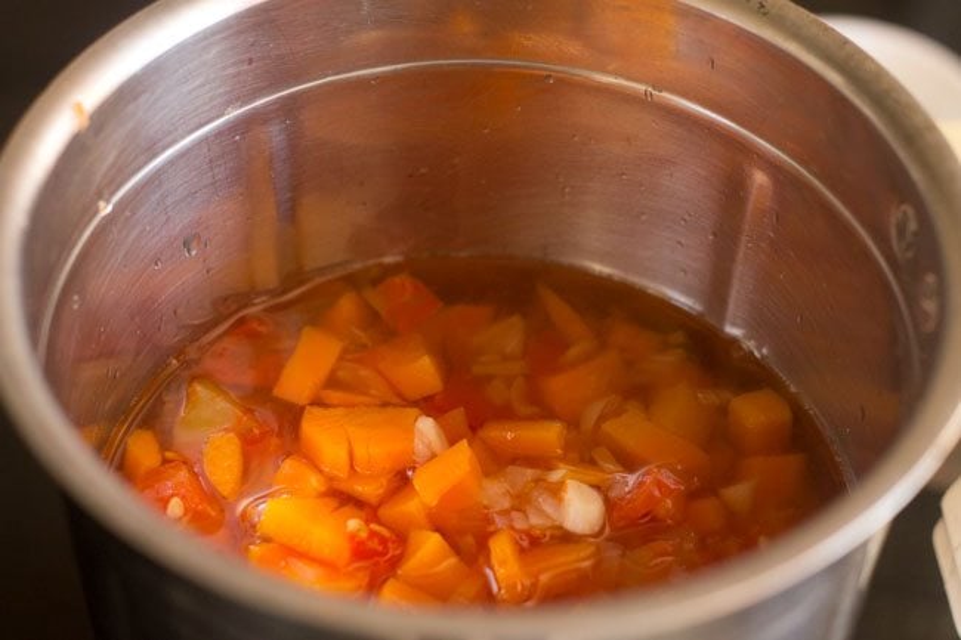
<question>Measure the width of the chopped onion located at (581, 509) from the image. (Unit: mm) Roughly is fine.</question>
<answer>9 millimetres</answer>
<question>What's the straight distance from the chopped carrot located at (306, 569) over to the red tomato piece located at (182, 497)?
A. 6 millimetres
B. 30 millimetres
C. 14 millimetres
D. 3 millimetres</question>
<answer>B. 30 millimetres</answer>
